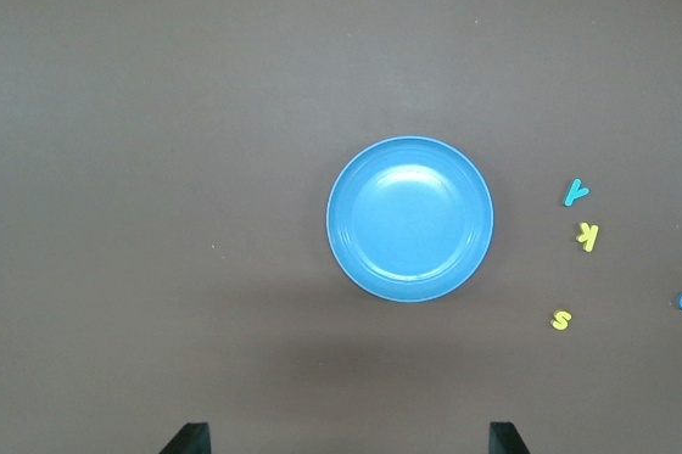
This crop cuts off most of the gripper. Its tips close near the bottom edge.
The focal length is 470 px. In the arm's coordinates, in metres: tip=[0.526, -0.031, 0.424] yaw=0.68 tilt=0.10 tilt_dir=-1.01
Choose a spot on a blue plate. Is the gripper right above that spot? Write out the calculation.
Blue plate: at (411, 212)
Going straight down, the gripper lands at: (376, 241)
Error right in the picture ≈ 0.043 m
Error up in the picture ≈ 0.035 m
Picture right, in the arm's axes = (cos(yaw), sin(yaw)) = (cos(0.68), sin(0.68)) = (0.778, 0.629)
Picture up, in the arm's axes = (-sin(yaw), cos(yaw)) = (-0.629, 0.778)
Move = error right × picture right + error up × picture up = 0.043 × (0.778, 0.629) + 0.035 × (-0.629, 0.778) = (0.011, 0.054) m
Target = tip + move = (0.526, -0.031) + (0.011, 0.054) = (0.537, 0.023) m
Length of the move = √(0.011² + 0.054²) = 0.055 m
Lined up (within 0.02 m)? 0.055 ≥ 0.02, so no
